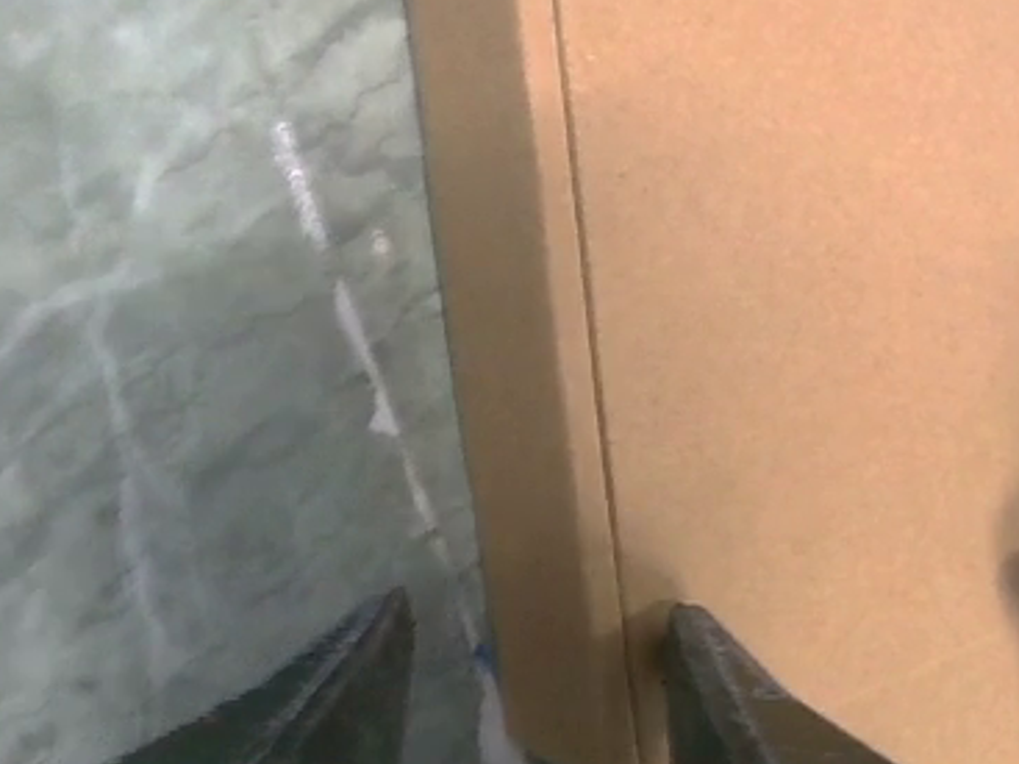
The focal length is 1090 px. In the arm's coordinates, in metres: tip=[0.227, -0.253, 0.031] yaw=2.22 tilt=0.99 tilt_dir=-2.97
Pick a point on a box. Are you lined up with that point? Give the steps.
Box: at (862, 154)
Spot straight below the gripper: (521, 621)
Offset right in the image: about 0.048 m
Offset up in the image: about 0.069 m
Image right, in the arm's axes = (cos(yaw), sin(yaw)) = (cos(2.22), sin(2.22)) = (-0.605, 0.797)
Image up, in the arm's axes = (-sin(yaw), cos(yaw)) = (-0.797, -0.605)
Move = offset right * image right + offset up * image up = 0.048 * (-0.605, 0.797) + 0.069 * (-0.797, -0.605) = (-0.084, -0.003) m
Target = tip + move = (0.227, -0.253) + (-0.084, -0.003) = (0.143, -0.256) m
Length of the move = sqrt((-0.084)^2 + (-0.003)^2) = 0.084 m
Lined up (within 0.02 m)? 0.084 >= 0.02, so no
